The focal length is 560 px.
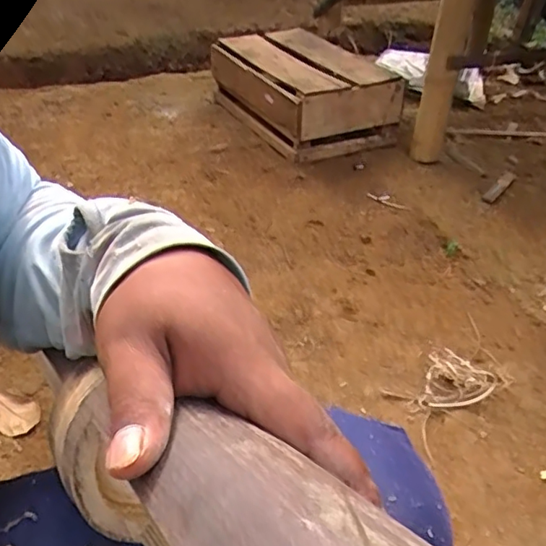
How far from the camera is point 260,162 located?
1.561m

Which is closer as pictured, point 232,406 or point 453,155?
point 232,406

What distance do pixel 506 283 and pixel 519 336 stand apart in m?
0.157

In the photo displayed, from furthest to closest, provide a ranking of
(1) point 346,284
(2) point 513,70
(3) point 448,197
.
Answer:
(2) point 513,70
(3) point 448,197
(1) point 346,284

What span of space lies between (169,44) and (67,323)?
2.572 metres

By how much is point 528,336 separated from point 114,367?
98.2cm

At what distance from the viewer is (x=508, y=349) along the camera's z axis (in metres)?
1.020

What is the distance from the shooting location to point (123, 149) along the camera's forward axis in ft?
5.304

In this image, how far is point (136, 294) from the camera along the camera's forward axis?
9.38 inches

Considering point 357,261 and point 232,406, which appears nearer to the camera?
point 232,406

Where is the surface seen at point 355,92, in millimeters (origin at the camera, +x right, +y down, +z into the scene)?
(220, -479, 1485)

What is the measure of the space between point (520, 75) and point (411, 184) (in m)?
1.003

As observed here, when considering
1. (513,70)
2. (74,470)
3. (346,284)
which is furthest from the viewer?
(513,70)

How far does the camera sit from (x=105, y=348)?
23.1 cm

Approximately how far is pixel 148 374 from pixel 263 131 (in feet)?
4.936

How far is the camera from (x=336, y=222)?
4.416ft

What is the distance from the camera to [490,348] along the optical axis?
3.338ft

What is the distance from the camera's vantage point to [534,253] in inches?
49.84

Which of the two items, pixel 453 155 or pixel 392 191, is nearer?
pixel 392 191

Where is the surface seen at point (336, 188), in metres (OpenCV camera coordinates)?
(0.170, -0.224, 1.485)

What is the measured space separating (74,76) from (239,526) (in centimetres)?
267.6

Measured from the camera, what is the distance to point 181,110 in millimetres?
1879

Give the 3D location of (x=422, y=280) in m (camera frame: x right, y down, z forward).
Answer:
(0.315, 0.016, 1.180)
